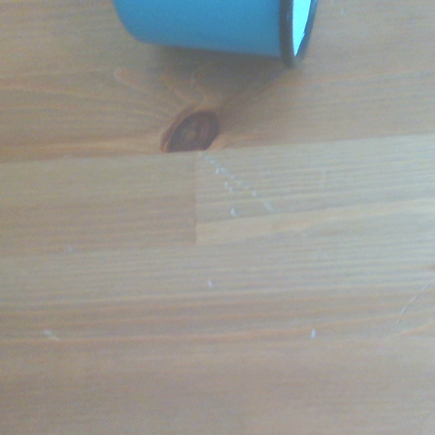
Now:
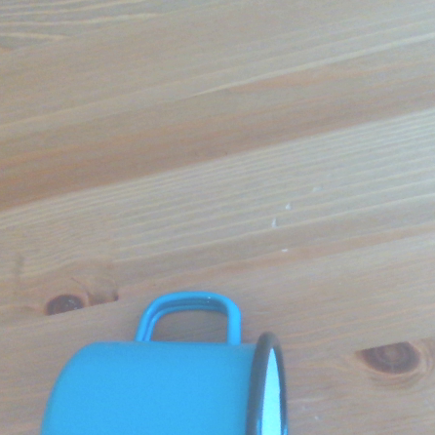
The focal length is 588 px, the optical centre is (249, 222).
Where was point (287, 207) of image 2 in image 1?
out of view
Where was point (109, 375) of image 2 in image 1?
out of view
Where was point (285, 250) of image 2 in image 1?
out of view
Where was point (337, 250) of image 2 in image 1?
out of view
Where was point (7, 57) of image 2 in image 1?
out of view
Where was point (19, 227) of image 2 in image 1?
out of view
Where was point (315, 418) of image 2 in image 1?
[341, 11]
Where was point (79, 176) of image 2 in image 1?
out of view
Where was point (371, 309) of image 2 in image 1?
out of view
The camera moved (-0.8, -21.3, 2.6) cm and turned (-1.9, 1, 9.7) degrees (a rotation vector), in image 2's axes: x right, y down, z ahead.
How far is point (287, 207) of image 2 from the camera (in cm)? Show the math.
Same point in image 1: out of view, so can't triangulate
Estimated depth ≈ 28.6 cm
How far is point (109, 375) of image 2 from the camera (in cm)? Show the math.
Same point in image 1: out of view, so can't triangulate
Estimated depth ≈ 21.7 cm
